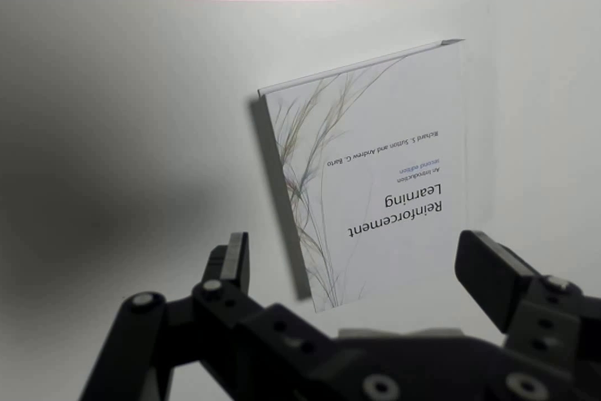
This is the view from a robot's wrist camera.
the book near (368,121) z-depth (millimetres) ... 336
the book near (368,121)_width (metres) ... 0.178
